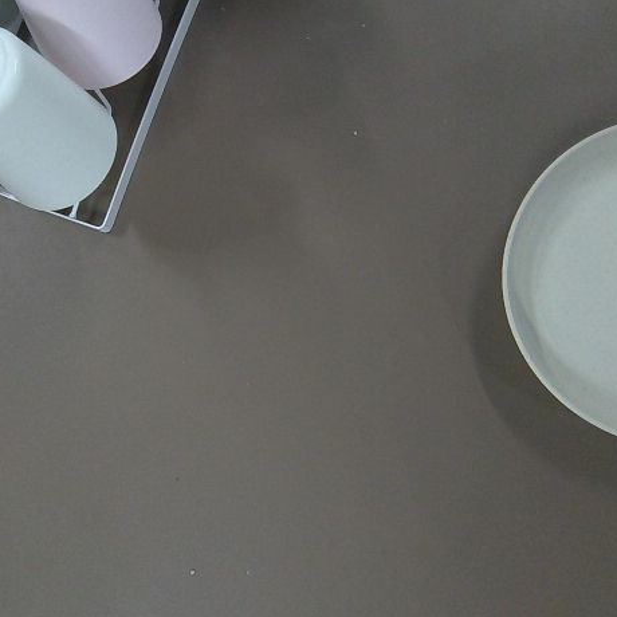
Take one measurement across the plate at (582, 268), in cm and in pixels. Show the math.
True size: about 17.0 cm
Opposite edges: (583, 141), (583, 417)
Apparent size = 417 - 141 = 276 px
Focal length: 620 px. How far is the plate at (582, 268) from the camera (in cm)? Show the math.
Distance from the camera = focal length * true size / apparent size = 620 * 17.0 / 276 = 38.2 cm
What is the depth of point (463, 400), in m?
0.40
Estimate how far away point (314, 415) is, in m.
0.42
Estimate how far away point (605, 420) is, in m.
0.38
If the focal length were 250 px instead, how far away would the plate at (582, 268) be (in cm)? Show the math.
Distance from the camera = focal length * true size / apparent size = 250 * 17.0 / 276 = 15.4 cm
